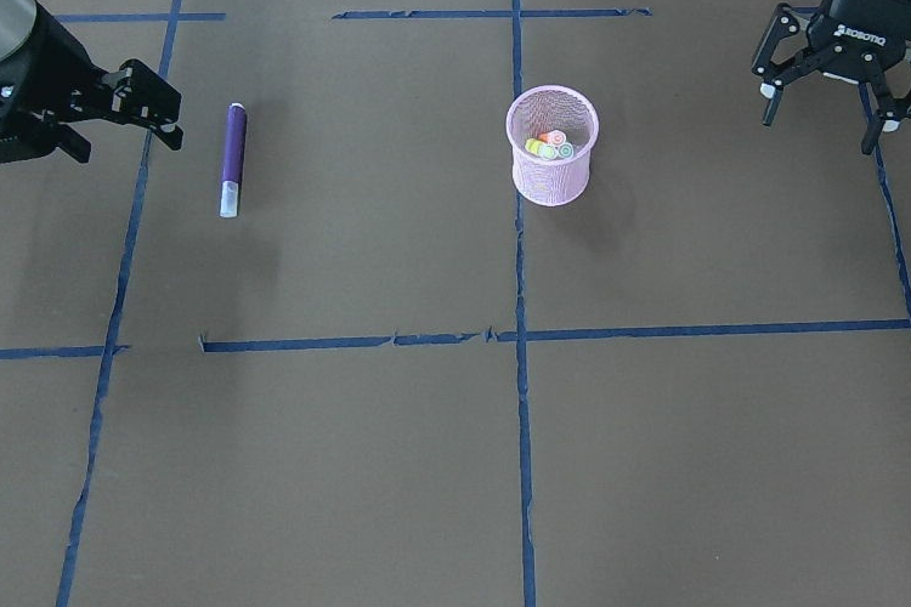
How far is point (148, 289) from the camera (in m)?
0.837
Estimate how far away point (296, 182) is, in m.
0.888
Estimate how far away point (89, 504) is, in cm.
75.4
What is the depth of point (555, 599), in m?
0.737
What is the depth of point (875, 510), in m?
0.780
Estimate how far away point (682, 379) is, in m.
0.820
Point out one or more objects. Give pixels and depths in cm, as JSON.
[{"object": "purple highlighter pen", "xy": [235, 157], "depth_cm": 88.8}]
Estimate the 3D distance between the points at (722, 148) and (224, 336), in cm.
55.3
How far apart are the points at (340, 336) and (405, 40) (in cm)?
35.8
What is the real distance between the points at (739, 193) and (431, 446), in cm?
41.4
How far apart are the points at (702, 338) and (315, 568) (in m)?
0.419
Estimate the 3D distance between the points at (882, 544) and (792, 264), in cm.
28.3
